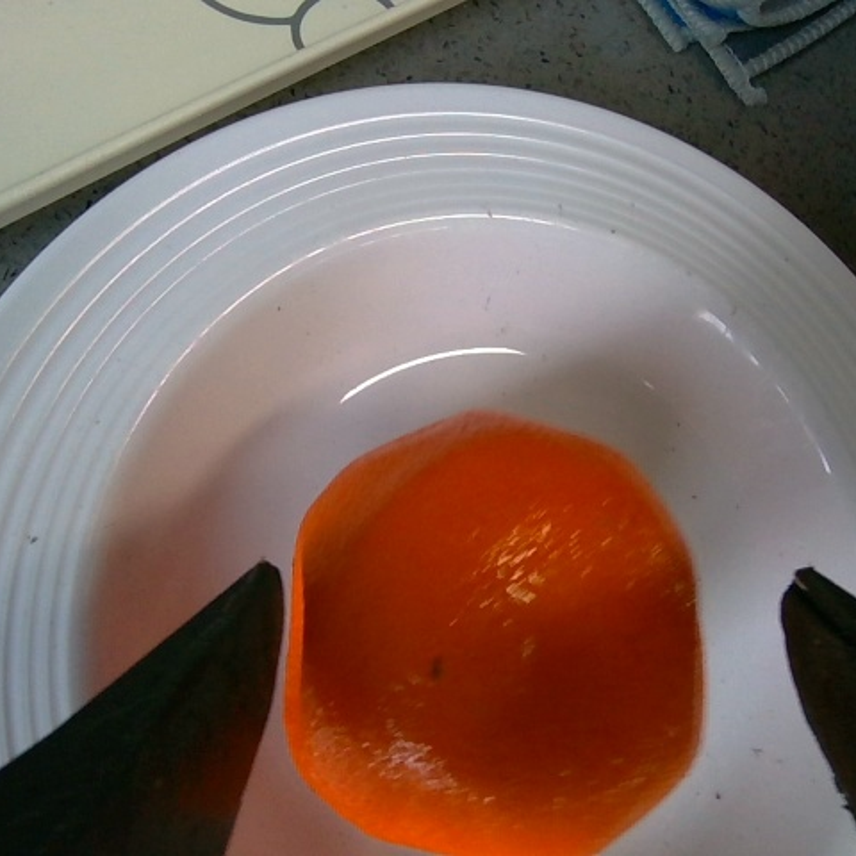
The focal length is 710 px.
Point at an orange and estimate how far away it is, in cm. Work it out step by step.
Position in the image: (493, 667)
Opposite edges: (291, 633), (698, 633)
Span in the image = 698 − 291 = 407 px
True span ≈ 5.8 cm
Distance = focal length × true span ÷ span in the image = 710 × 5.8 ÷ 407 = 10.1 cm
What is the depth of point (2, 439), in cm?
11.6
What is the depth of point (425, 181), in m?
0.147
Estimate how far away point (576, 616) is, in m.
0.099
